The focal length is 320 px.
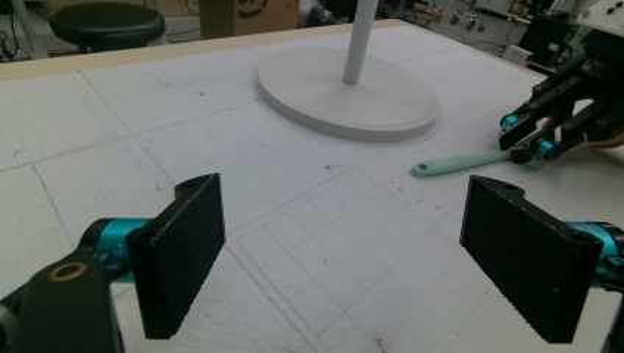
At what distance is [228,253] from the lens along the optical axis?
0.181m

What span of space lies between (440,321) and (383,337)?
3.6 centimetres

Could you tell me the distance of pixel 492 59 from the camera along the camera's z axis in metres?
0.623

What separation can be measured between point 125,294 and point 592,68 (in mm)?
401

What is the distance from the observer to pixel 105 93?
29.5cm

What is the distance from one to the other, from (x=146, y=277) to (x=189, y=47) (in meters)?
0.410

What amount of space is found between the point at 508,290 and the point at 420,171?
7.63 inches

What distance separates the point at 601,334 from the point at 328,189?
18.2 cm

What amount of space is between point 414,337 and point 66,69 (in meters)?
0.384

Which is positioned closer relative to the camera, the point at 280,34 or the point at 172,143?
the point at 172,143

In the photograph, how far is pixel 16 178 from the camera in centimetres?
19.8

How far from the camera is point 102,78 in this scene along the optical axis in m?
0.314

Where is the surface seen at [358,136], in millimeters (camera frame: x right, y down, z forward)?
(43, -38, 298)

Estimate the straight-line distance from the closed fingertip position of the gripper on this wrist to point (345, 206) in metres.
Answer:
0.117

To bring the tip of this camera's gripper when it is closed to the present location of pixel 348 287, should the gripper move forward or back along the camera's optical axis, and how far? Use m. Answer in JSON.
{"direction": "forward", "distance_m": 0.063}

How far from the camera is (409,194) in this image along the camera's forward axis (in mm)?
251

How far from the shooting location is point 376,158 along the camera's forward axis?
28.4 centimetres

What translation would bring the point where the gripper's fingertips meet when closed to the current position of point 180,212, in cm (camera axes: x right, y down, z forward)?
(-4.1, 0.1, -3.7)

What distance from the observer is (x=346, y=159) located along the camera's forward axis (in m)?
0.275

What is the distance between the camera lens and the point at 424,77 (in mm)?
474

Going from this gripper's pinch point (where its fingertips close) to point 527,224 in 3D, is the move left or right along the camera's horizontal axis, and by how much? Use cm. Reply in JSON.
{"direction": "right", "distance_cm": 4.2}

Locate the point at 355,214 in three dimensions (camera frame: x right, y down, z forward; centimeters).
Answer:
(3.0, 2.6, 22.4)

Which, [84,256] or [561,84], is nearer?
[84,256]

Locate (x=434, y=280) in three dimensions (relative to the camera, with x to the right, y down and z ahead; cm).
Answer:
(7.3, 6.2, 19.1)

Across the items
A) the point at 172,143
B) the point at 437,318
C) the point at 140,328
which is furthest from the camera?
the point at 172,143

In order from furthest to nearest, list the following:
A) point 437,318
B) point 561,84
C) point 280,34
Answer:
point 280,34, point 561,84, point 437,318

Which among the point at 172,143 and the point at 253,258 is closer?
the point at 253,258
